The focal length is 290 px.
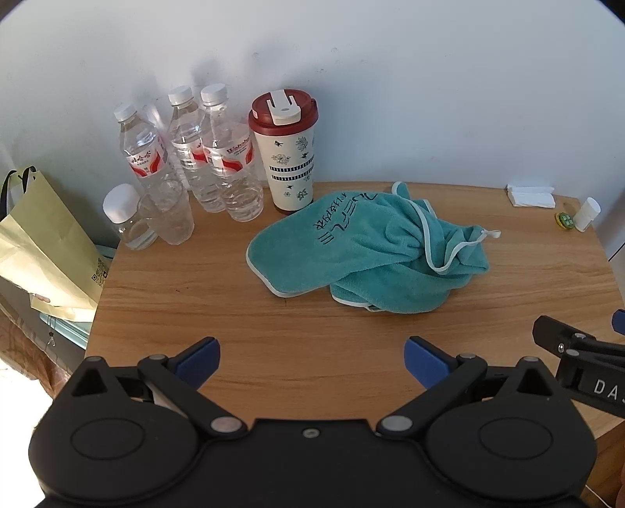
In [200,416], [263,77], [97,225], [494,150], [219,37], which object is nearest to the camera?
[200,416]

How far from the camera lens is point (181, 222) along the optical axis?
0.413 meters

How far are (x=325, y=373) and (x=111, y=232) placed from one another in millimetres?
641

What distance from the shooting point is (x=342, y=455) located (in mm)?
49

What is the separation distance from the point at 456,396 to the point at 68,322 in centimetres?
69.8

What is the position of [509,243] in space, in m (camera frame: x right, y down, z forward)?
(0.321, -0.040, 0.397)

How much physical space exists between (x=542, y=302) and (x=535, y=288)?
0.024m

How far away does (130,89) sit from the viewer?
311 millimetres

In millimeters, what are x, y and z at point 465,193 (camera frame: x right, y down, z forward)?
(273, -134, 460)

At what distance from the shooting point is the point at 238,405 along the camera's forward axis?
30.6 cm

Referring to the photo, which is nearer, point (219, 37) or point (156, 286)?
point (219, 37)

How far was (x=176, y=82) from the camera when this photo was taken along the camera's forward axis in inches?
12.45

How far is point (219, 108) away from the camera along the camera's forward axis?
0.302m

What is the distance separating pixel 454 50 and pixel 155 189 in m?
0.481

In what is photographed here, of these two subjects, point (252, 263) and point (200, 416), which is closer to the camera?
point (200, 416)

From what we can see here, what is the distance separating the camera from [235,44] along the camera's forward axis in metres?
0.277

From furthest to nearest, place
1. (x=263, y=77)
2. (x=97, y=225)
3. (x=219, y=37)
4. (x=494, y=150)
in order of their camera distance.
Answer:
(x=97, y=225) → (x=494, y=150) → (x=263, y=77) → (x=219, y=37)

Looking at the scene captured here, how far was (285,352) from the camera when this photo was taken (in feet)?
1.113

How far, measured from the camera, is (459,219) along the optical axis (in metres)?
0.431

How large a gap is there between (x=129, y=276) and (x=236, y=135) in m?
0.289

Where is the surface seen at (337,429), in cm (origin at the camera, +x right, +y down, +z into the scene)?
(0.5, 3.6, 5.7)

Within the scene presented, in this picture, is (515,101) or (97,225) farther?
(97,225)

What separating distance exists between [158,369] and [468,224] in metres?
0.471
